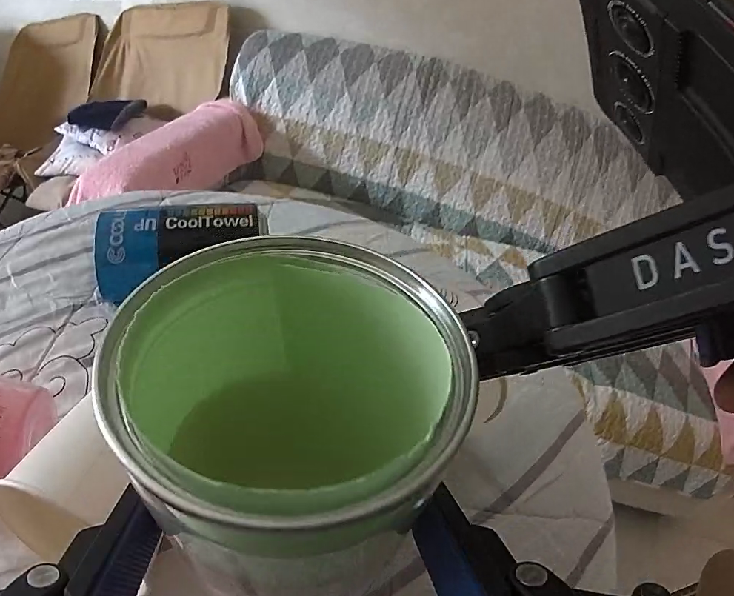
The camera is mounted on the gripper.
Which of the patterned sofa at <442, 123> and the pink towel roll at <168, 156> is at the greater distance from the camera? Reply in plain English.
Comparing the patterned sofa at <442, 123> with the pink towel roll at <168, 156>, the object at greater depth is the patterned sofa.
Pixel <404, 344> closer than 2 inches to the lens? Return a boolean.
false
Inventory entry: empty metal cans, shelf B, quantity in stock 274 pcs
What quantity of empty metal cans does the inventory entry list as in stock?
The entry lists 274 pcs in stock.
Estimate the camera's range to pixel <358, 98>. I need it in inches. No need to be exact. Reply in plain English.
Along the camera's viewing axis, pixel <358, 98> is 47 inches out.
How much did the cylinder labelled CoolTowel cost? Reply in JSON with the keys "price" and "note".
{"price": null, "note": "The photo does not show what it cost, so I can't tell."}
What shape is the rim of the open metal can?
The rim of the can is round.
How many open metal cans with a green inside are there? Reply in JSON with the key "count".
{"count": 1}
